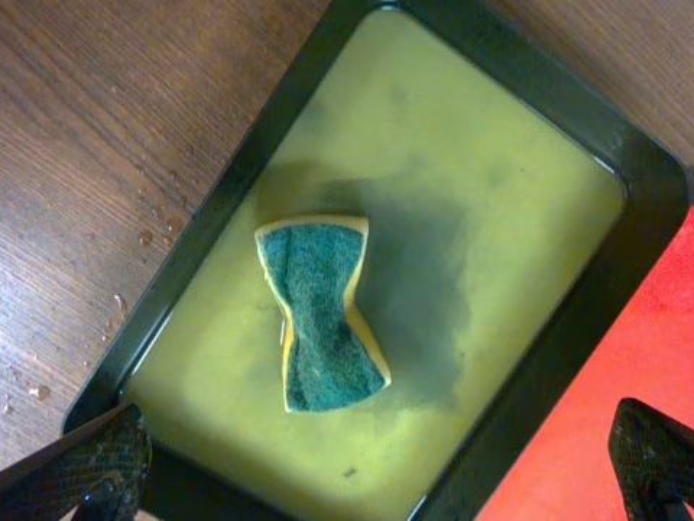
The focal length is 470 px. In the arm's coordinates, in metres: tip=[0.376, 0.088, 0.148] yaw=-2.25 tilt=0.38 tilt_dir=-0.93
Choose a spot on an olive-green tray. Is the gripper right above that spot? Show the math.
Olive-green tray: at (382, 485)
Going straight down, the gripper lands at: (353, 305)
Error right in the picture ≈ 0.018 m
Error up in the picture ≈ -0.106 m
Picture right, in the arm's axes = (cos(yaw), sin(yaw)) = (cos(-2.25), sin(-2.25)) = (-0.628, -0.778)
Picture up, in the arm's axes = (-sin(yaw), cos(yaw)) = (0.778, -0.628)
Move = error right · picture right + error up · picture up = 0.018 · (-0.628, -0.778) + (-0.106) · (0.778, -0.628) = (-0.094, 0.053) m
New position = tip + move = (0.376, 0.088) + (-0.094, 0.053) = (0.282, 0.141) m
Length of the move = √((-0.094)² + 0.053²) = 0.108 m
Lined up (within 0.02 m)? 0.108 ≥ 0.02, so no
